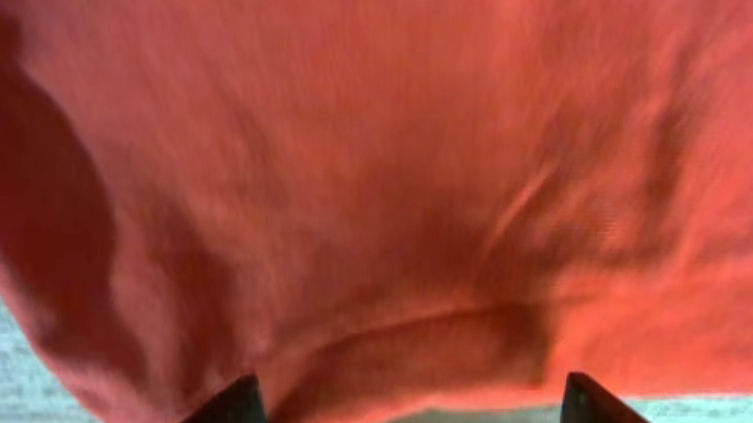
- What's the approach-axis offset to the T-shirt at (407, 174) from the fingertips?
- ~2.3 centimetres
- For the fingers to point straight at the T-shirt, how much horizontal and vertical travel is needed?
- Left: 0.1 centimetres, up: 3.7 centimetres
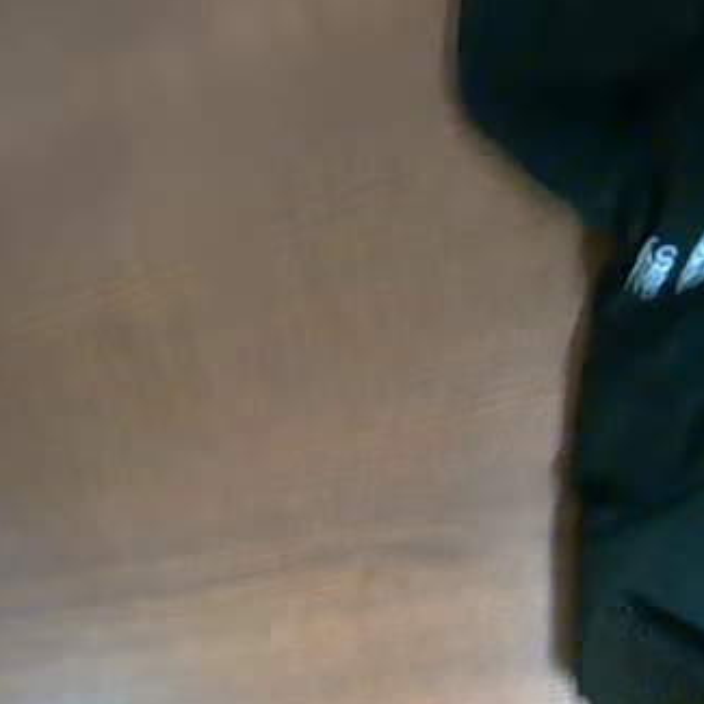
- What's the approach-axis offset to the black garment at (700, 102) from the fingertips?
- ~24.2 centimetres
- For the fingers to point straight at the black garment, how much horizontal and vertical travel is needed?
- Right: 18.2 centimetres, up: 5.2 centimetres
